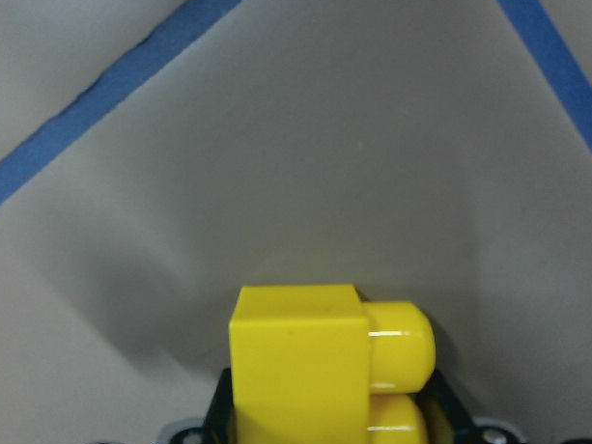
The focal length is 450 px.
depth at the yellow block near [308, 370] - 13 cm.
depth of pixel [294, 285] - 16 cm.
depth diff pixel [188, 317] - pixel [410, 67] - 2 cm.
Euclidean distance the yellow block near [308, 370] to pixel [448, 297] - 6 cm.
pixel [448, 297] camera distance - 16 cm.
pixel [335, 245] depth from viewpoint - 16 cm.
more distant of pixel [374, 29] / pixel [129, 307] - Pixel [129, 307].
